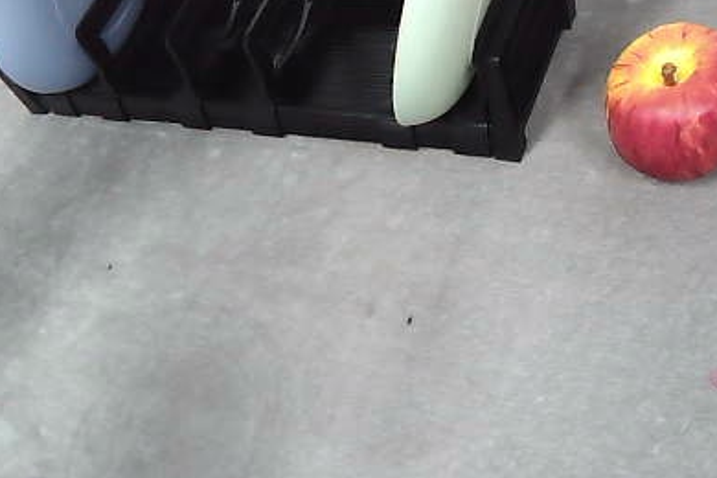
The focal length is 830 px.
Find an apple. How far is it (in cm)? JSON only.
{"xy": [679, 100], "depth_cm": 39.7}
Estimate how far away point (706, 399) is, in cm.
38.4
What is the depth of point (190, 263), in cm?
52.5
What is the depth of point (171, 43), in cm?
53.2
